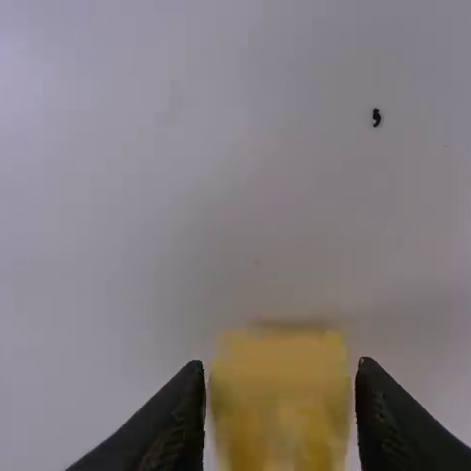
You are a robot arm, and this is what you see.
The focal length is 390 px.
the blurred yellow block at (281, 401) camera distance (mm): 80
